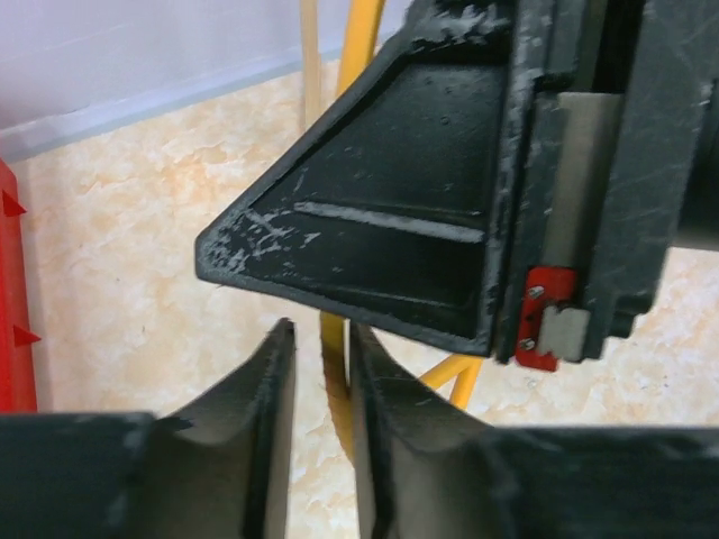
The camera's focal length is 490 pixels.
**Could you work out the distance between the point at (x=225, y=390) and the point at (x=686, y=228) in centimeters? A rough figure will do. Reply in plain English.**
The distance separating the point at (x=225, y=390) and the point at (x=686, y=228) is roughly 9 cm.

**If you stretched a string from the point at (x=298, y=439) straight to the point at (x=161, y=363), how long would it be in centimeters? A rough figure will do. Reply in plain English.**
Going straight from the point at (x=298, y=439) to the point at (x=161, y=363) covers 40 cm.

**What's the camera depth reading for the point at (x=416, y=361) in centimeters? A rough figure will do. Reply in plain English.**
Relative to the camera, the point at (x=416, y=361) sits at a depth of 45 cm.

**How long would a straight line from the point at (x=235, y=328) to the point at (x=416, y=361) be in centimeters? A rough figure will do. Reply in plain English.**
The point at (x=235, y=328) and the point at (x=416, y=361) sit about 17 cm from each other.

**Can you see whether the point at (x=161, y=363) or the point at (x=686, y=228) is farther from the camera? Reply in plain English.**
Of the point at (x=161, y=363) and the point at (x=686, y=228), the more remote from the camera is the point at (x=161, y=363).

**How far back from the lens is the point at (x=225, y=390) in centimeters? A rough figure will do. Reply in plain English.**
The camera is separated from the point at (x=225, y=390) by 9 cm.

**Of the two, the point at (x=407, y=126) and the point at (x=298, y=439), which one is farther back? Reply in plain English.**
Of the pair the point at (x=407, y=126) and the point at (x=298, y=439), the one farther out is the point at (x=407, y=126).

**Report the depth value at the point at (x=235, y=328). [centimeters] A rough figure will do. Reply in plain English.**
In camera coordinates, the point at (x=235, y=328) has a depth of 45 cm.

